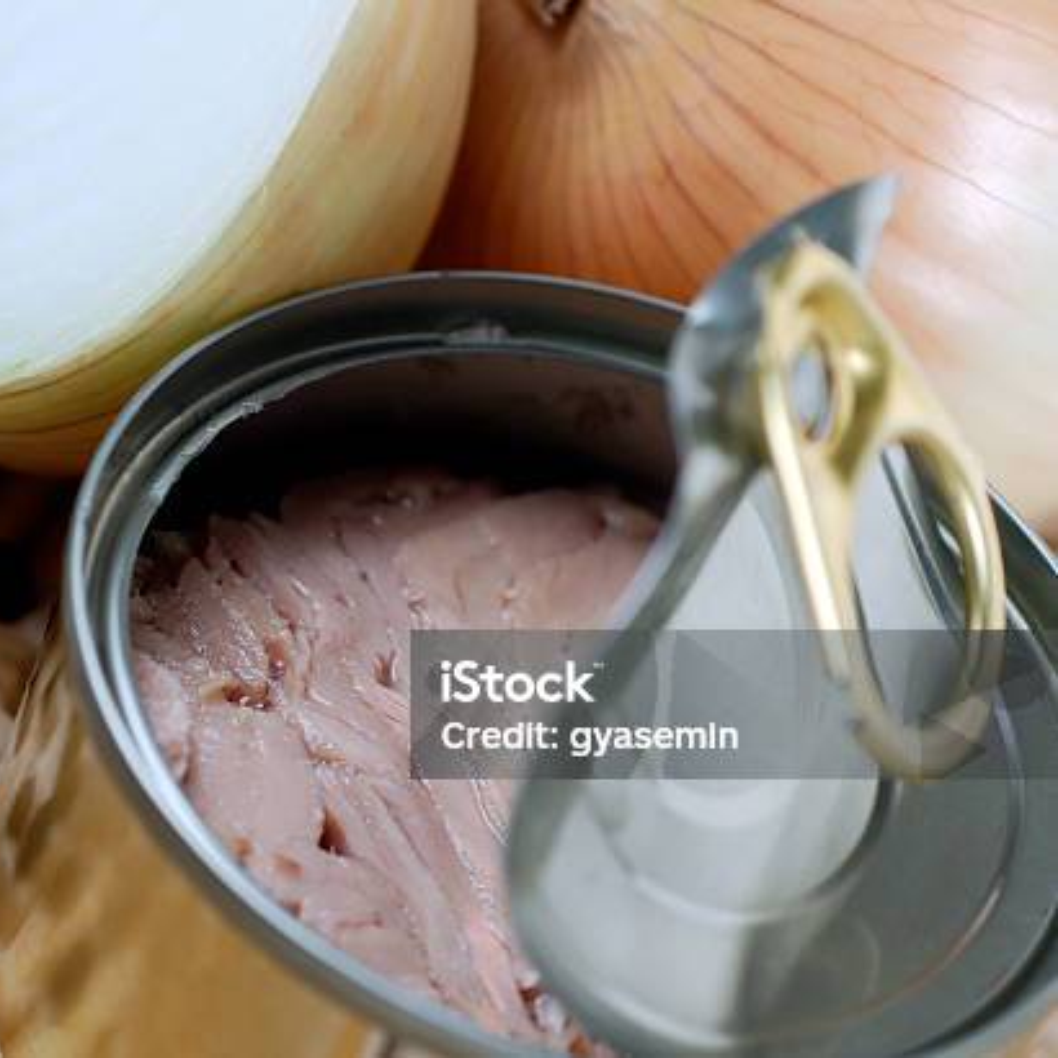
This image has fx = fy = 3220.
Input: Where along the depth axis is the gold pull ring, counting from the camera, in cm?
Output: 19 centimetres.
